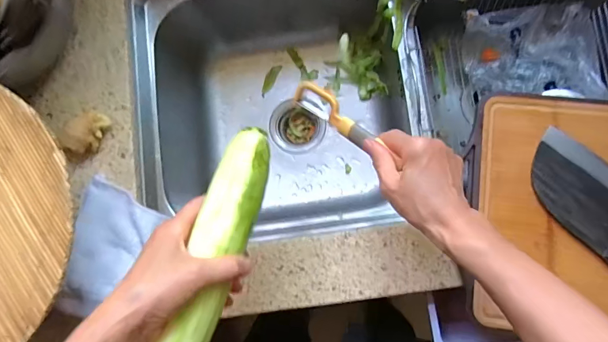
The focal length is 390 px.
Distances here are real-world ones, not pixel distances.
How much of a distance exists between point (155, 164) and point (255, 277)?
0.724ft

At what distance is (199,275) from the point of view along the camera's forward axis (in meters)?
0.34

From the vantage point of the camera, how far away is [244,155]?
0.40 m

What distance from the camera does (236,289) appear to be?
38.1 centimetres

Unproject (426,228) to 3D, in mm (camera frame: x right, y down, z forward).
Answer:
(116, 54, 364)

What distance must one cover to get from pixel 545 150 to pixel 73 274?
2.006 ft

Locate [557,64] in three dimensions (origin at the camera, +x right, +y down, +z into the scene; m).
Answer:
(0.405, -0.170, 0.592)

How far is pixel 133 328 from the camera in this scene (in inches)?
12.51

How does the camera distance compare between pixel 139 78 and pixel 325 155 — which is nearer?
pixel 139 78

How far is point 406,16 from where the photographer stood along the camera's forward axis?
0.57 meters

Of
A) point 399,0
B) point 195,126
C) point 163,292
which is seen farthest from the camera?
point 195,126

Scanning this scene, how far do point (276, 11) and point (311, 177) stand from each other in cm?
31.4

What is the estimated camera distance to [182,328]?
1.142 feet

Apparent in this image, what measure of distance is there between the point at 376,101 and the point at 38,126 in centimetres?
51.0

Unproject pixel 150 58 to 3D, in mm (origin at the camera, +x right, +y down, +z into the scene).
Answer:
(-231, -172, 612)

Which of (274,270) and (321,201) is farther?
(321,201)

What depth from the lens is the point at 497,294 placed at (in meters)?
0.33

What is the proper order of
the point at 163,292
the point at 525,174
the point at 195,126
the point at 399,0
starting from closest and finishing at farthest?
1. the point at 163,292
2. the point at 525,174
3. the point at 399,0
4. the point at 195,126

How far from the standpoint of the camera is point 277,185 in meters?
0.76

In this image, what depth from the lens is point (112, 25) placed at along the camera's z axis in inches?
23.27

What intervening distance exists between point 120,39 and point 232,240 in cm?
39.0

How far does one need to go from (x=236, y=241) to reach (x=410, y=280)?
0.25 m

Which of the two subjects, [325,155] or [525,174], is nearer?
[525,174]
